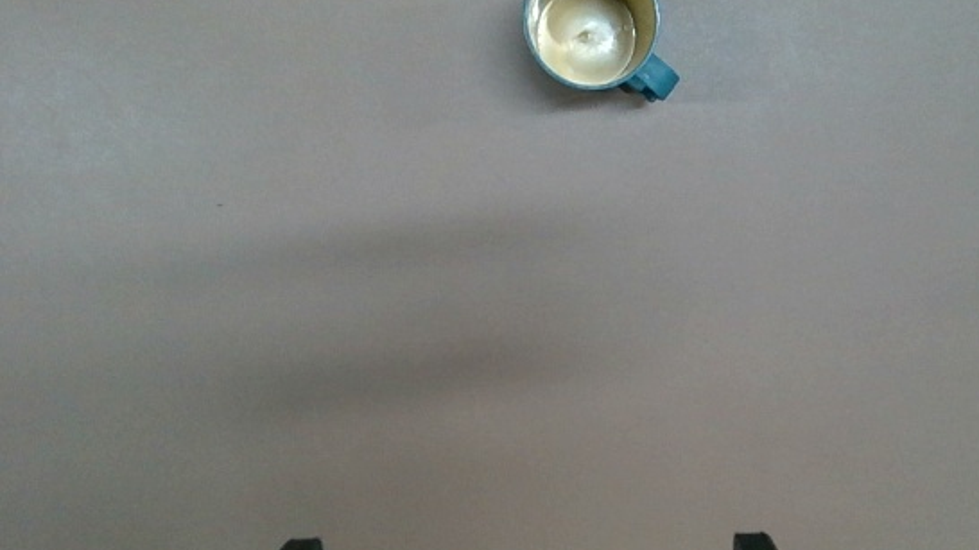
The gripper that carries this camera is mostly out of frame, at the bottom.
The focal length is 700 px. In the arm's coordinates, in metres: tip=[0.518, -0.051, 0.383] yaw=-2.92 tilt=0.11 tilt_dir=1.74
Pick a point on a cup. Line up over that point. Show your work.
Cup: at (592, 17)
Going straight down, the gripper lands at: (561, 259)
Error right in the picture ≈ 0.026 m
Error up in the picture ≈ 0.178 m
Picture right, in the arm's axes = (cos(yaw), sin(yaw)) = (cos(-2.92), sin(-2.92)) = (-0.976, -0.220)
Picture up, in the arm's axes = (-sin(yaw), cos(yaw)) = (0.220, -0.976)
Move = error right × picture right + error up × picture up = 0.026 × (-0.976, -0.220) + 0.178 × (0.220, -0.976) = (0.014, -0.179) m
Target = tip + move = (0.518, -0.051) + (0.014, -0.179) = (0.532, -0.230) m
Distance to move = √(0.014² + (-0.179)²) = 0.180 m
Lined up already (within 0.02 m)? 0.180 ≥ 0.02, so no
